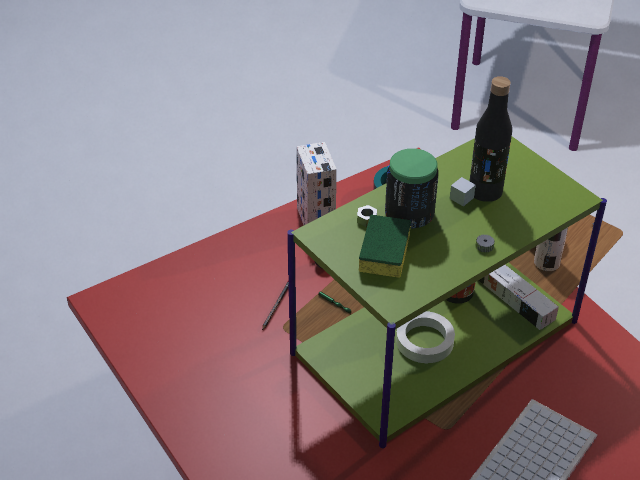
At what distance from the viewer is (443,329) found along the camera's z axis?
6.766ft

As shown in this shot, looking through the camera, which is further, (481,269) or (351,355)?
(351,355)

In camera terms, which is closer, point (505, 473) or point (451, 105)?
point (505, 473)

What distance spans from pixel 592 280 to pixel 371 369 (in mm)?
1246

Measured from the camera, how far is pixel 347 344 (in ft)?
6.746

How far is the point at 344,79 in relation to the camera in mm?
3747

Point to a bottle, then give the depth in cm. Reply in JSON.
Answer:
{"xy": [492, 144], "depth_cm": 181.6}

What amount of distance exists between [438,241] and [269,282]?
47.9cm

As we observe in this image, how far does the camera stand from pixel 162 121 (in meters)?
3.575

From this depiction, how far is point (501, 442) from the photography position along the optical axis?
6.233 feet

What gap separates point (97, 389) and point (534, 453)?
1.290m

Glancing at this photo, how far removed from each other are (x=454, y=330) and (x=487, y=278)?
0.137 metres

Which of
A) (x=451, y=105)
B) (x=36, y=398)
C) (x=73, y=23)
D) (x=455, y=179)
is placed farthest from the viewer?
(x=73, y=23)

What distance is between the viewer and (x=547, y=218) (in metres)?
1.872

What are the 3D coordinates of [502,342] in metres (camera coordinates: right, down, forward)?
(0.342, 0.192, 2.061)

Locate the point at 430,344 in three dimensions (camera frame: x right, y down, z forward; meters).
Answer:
(0.207, 0.196, 2.057)

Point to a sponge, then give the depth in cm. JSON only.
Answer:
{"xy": [384, 246], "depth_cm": 177.3}

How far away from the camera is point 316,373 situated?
6.604 ft

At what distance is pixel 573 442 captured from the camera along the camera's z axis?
1.897 meters
